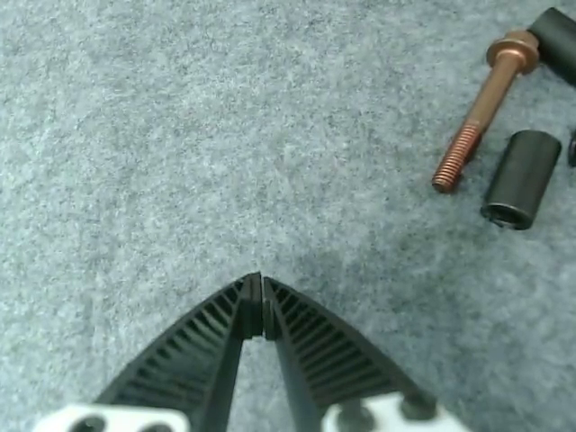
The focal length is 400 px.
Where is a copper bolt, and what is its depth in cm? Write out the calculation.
Pixel: (510, 56)
Opposite edges: (434, 174), (529, 32)
Apparent span = √((529 - 434)² + (174 - 32)²) = 171 px
Actual span ≈ 7.2 cm
Depth = focal length × actual span / apparent span = 400 × 7.2 / 171 = 16.8 cm
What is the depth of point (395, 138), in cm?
17.7
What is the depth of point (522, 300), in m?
0.146
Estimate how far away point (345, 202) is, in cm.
17.1
